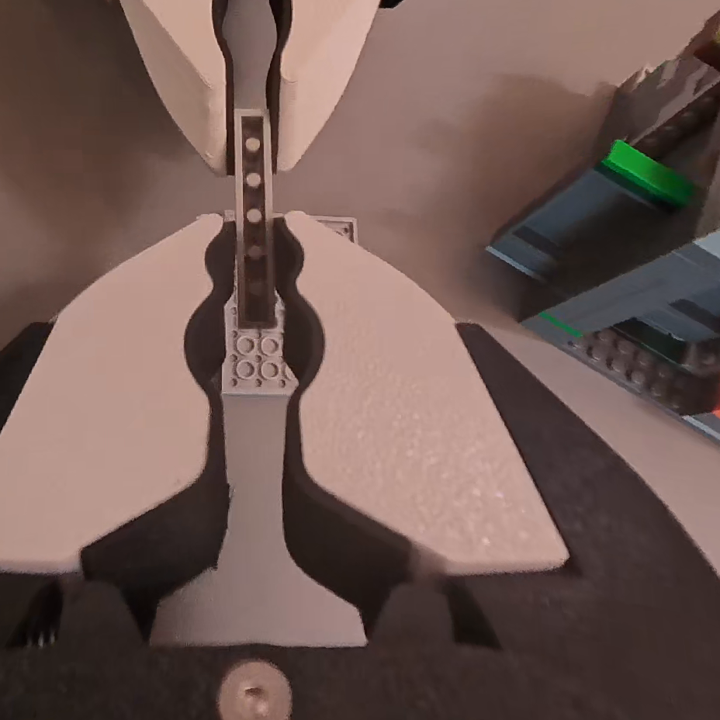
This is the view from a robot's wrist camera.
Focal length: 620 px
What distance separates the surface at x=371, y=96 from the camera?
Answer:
244 mm
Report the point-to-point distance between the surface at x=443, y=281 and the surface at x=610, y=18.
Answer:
165 mm
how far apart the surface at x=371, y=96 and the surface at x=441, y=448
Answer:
201 mm
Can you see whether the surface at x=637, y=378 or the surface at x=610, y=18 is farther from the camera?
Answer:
The surface at x=610, y=18
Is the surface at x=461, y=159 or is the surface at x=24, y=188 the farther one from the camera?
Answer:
The surface at x=461, y=159
